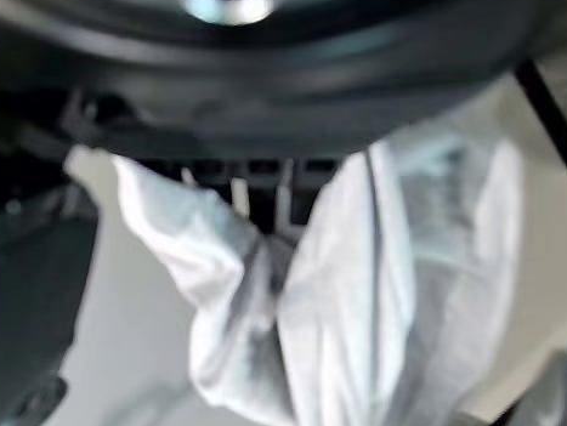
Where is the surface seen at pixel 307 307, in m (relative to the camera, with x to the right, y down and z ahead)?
(0.011, 0.045, 0.171)

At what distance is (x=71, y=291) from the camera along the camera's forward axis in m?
0.076

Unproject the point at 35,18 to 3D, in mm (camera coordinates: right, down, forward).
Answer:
(-30, -23, 44)

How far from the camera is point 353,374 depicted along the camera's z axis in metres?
0.171

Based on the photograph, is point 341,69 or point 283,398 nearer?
point 341,69

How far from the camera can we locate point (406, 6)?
0.162 feet

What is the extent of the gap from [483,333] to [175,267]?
16.7cm

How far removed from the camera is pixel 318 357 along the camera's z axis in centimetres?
17.2

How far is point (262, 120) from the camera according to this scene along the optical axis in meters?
0.065

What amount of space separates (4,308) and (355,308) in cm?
13.7

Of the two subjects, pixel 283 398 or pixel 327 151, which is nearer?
pixel 327 151

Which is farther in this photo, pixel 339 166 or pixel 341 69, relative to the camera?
pixel 339 166

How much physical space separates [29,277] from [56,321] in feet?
0.061

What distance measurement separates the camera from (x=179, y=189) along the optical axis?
12.0 centimetres

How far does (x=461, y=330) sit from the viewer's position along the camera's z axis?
20.3 centimetres

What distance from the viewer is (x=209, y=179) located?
10.6 centimetres

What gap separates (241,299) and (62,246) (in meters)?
0.106
